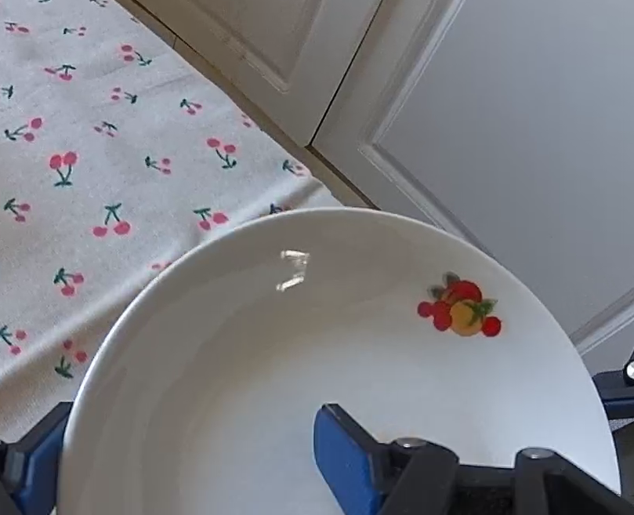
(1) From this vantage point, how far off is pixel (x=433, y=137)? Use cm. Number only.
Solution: 78.2
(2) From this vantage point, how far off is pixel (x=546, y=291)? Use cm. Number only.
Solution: 78.2
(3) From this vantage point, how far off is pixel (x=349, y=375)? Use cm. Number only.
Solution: 17.7
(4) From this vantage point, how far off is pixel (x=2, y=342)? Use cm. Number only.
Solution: 17.5
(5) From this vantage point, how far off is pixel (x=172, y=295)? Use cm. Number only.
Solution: 14.5
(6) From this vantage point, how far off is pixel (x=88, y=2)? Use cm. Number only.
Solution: 29.1
